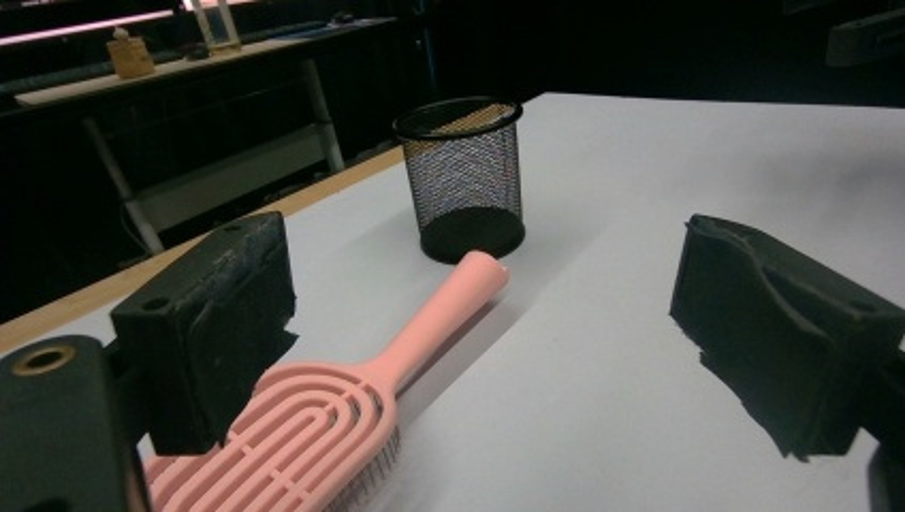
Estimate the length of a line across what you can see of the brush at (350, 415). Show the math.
Actual size: about 6.0 cm
Edges: (310, 363), (388, 464)
Size in pixels = sqrt((388 - 310)^2 + (464 - 363)^2) = 128 px
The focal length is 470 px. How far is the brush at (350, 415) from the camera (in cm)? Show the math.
Depth = focal length * actual size / size in pixels = 470 * 6.0 / 128 = 22.0 cm
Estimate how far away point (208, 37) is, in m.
1.23
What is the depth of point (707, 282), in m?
0.08
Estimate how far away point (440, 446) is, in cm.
21.2
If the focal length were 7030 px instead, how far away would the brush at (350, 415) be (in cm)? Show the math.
Depth = focal length * actual size / size in pixels = 7030 * 6.0 / 128 = 329.5 cm
